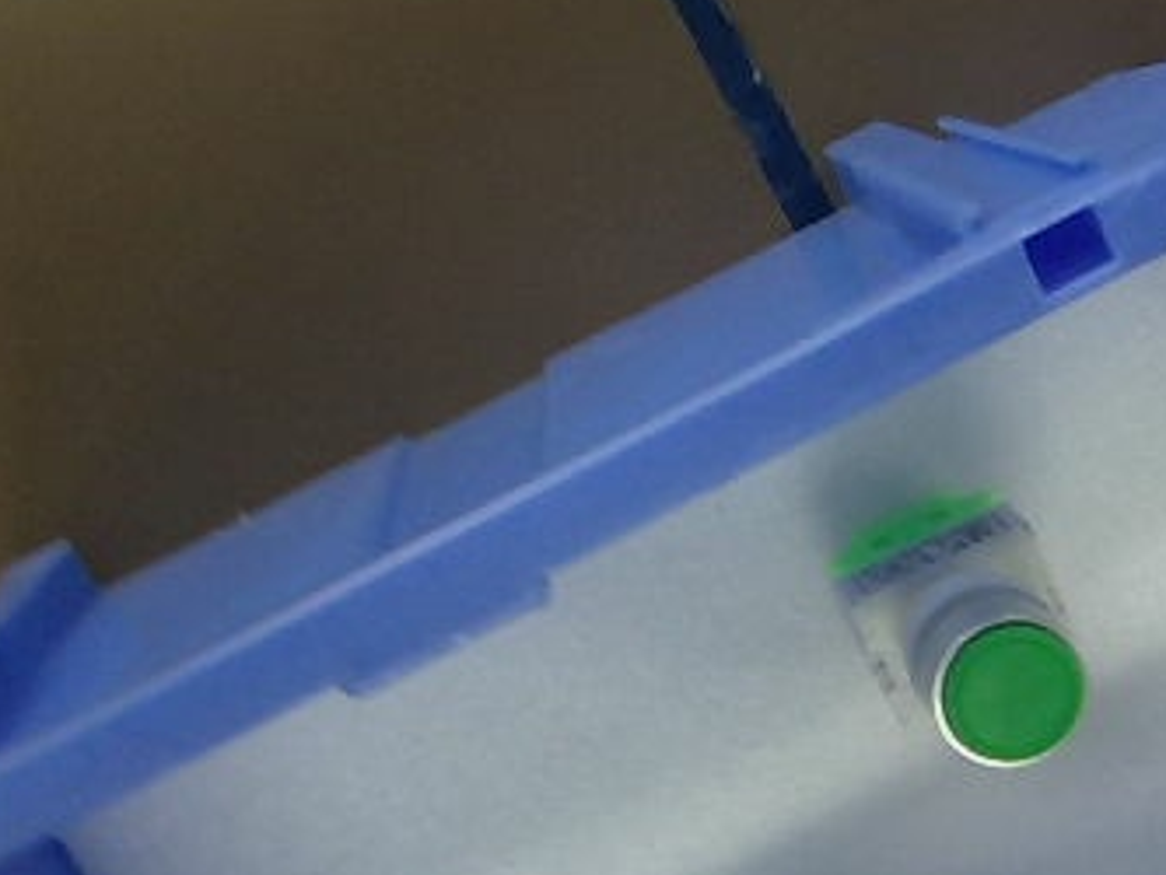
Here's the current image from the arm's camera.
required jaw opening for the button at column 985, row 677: 2.8 centimetres.
